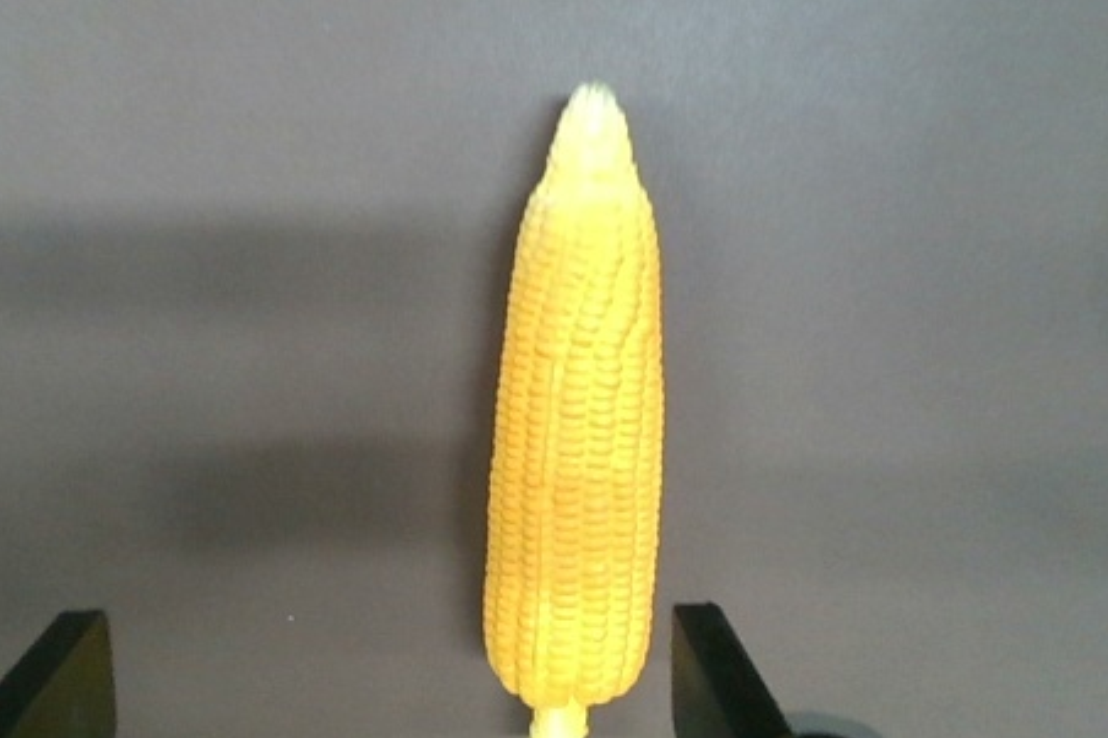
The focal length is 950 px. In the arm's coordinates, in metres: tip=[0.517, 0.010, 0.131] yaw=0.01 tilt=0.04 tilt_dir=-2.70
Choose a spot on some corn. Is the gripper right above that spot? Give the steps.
Corn: pixel (579, 408)
Going straight down, the gripper lands at: (432, 421)
Error right in the picture: about 0.040 m
Error up in the picture: about 0.017 m
Picture right, in the arm's axes = (cos(yaw), sin(yaw)) = (cos(0.01), sin(0.01)) = (1.000, 0.010)
Picture up, in the arm's axes = (-sin(yaw), cos(yaw)) = (-0.010, 1.000)
Move = error right * picture right + error up * picture up = 0.040 * (1.000, 0.010) + 0.017 * (-0.010, 1.000) = (0.040, 0.017) m
New position = tip + move = (0.517, 0.010) + (0.040, 0.017) = (0.557, 0.027) m
Distance to move = sqrt(0.040^2 + 0.017^2) = 0.043 m
Lined up (within 0.02 m)? 0.043 >= 0.02, so no
